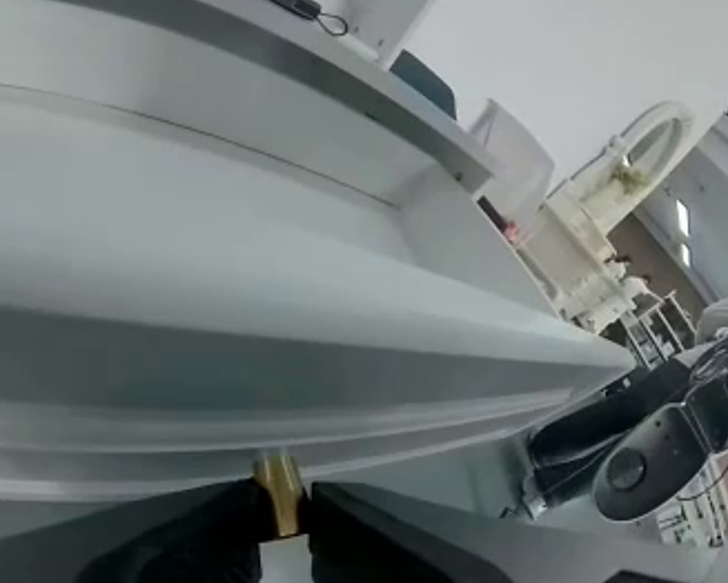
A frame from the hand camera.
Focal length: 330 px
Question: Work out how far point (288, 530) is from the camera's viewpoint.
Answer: Around 8.9 centimetres

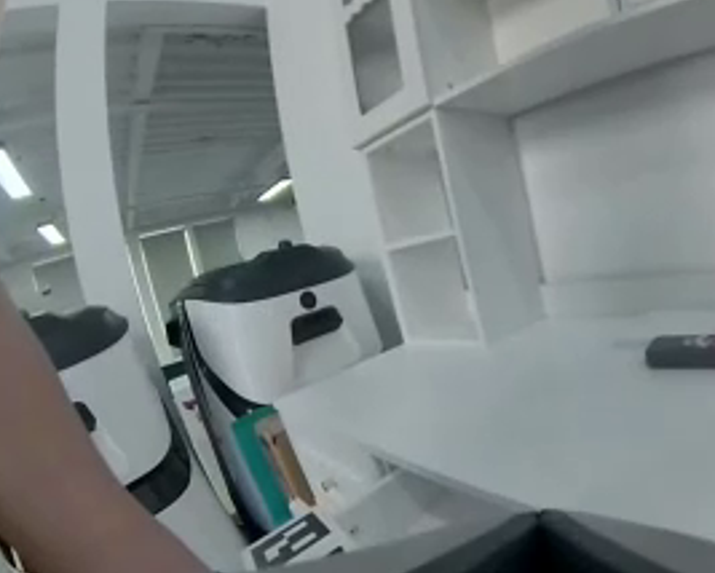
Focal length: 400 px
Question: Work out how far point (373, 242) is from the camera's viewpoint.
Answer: Around 156.5 centimetres

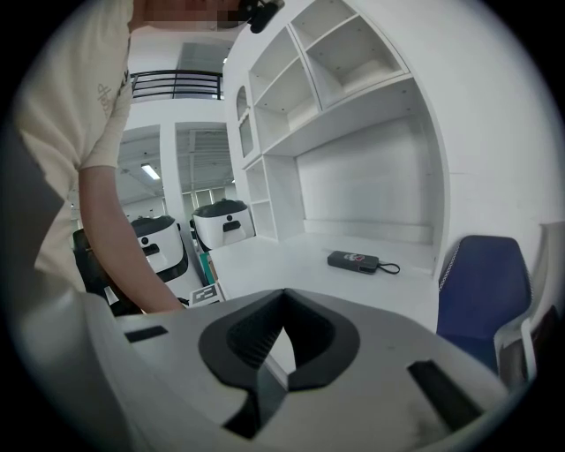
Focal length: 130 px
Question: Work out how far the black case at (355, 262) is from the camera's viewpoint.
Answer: Around 36.9 centimetres

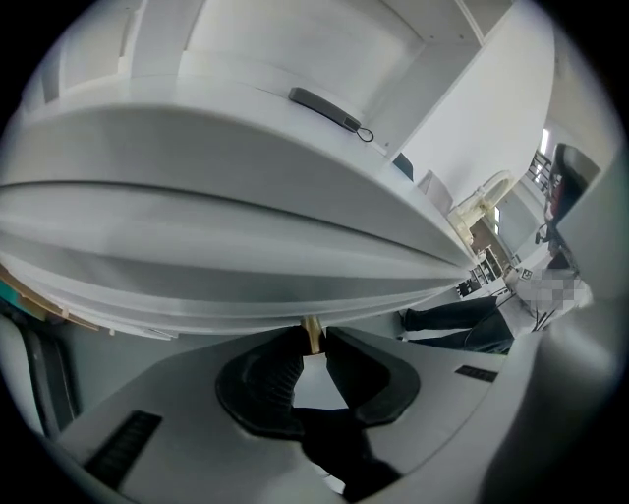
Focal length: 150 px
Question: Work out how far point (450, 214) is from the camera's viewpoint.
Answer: Around 105.7 centimetres

